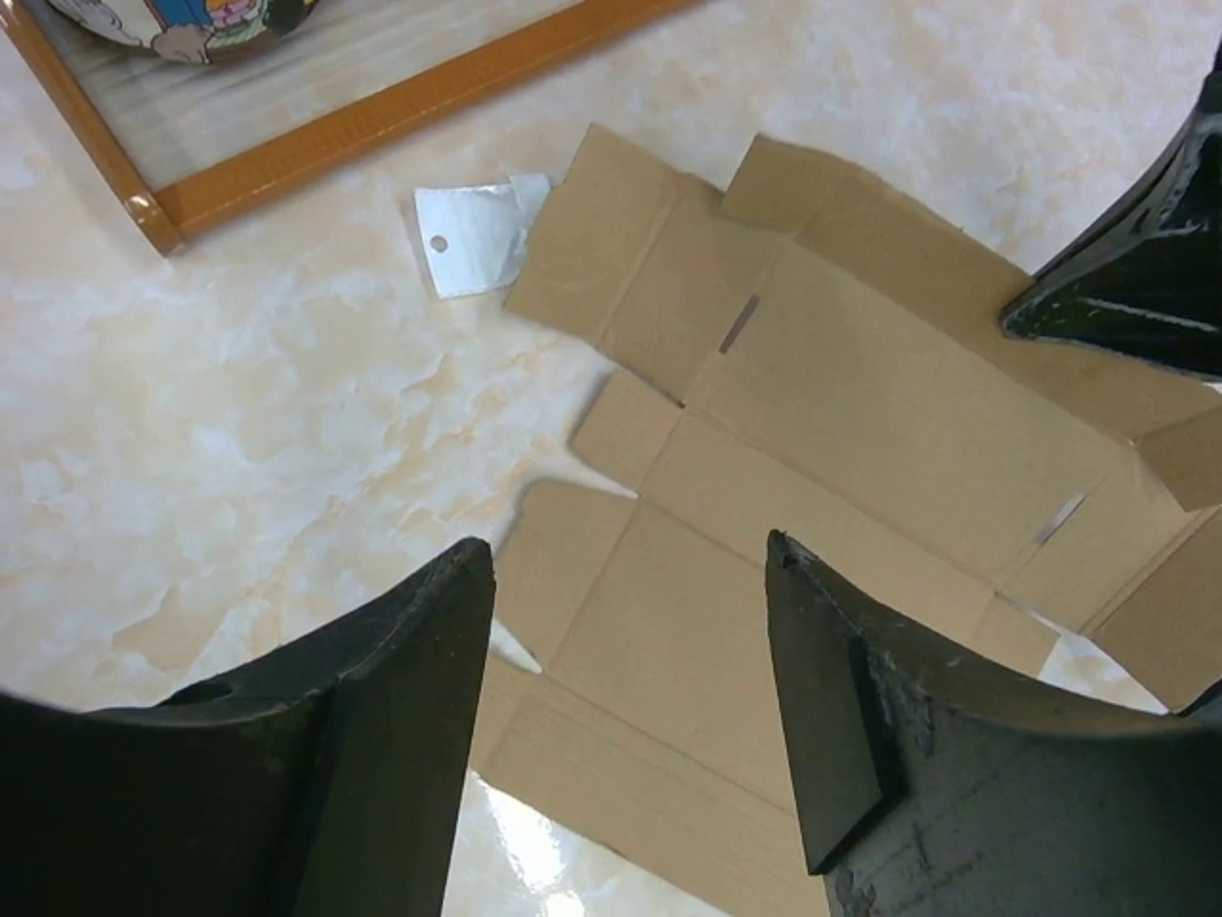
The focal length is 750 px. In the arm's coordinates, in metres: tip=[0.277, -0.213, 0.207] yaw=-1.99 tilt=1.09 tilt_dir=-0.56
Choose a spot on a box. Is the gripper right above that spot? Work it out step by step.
Box: at (821, 383)
Spot straight below the gripper: (524, 587)
Gap right in the image ≈ 0.132 m
Gap up in the image ≈ 0.093 m
Image right, in the arm's axes = (cos(yaw), sin(yaw)) = (cos(-1.99), sin(-1.99)) = (-0.407, -0.913)
Image up, in the arm's axes = (-sin(yaw), cos(yaw)) = (0.913, -0.407)
Move = gap right · image right + gap up · image up = 0.132 · (-0.407, -0.913) + 0.093 · (0.913, -0.407) = (0.031, -0.158) m
Target = tip + move = (0.277, -0.213) + (0.031, -0.158) = (0.308, -0.371) m
Distance to move = √(0.031² + (-0.158)²) = 0.161 m
Lined up (within 0.02 m)? 0.161 ≥ 0.02, so no
